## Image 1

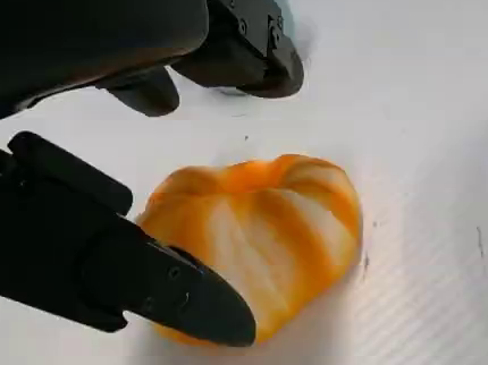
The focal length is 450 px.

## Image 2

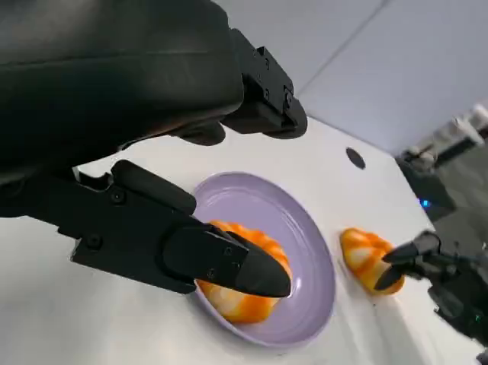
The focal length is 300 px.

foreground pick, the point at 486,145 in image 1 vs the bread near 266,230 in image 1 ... The bread near 266,230 in image 1.
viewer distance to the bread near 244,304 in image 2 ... 255 millimeters.
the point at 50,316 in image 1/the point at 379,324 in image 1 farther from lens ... The point at 50,316 in image 1.
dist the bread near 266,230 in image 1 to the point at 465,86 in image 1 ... 155 millimeters.
